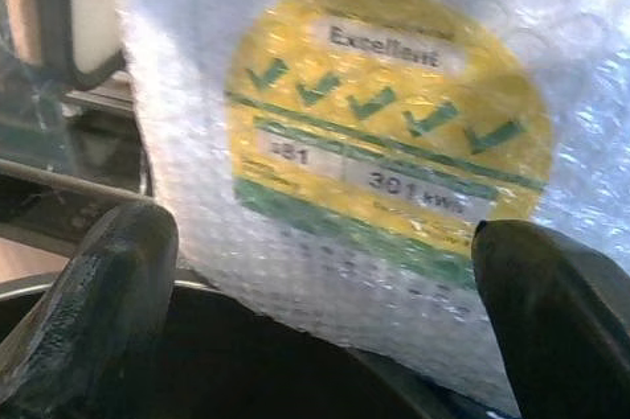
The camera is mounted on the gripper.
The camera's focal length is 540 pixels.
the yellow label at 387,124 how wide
About 8.2 centimetres.
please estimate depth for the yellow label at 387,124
About 13.1 centimetres.
